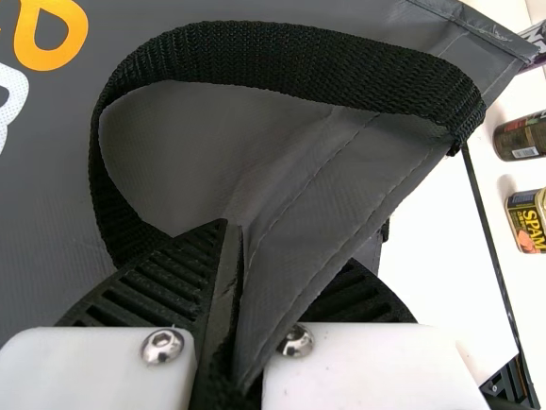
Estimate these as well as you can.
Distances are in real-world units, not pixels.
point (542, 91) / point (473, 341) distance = 19.1 in
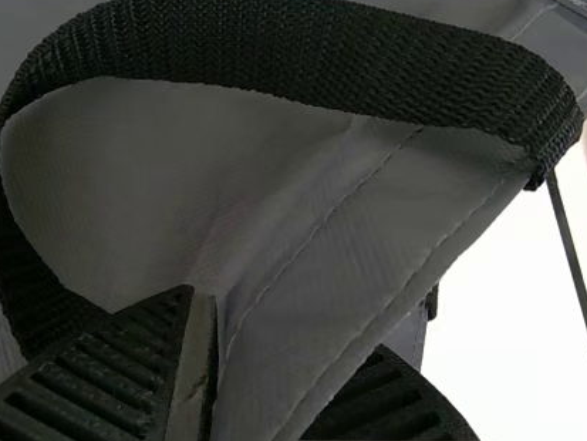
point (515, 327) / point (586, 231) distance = 6.0 in
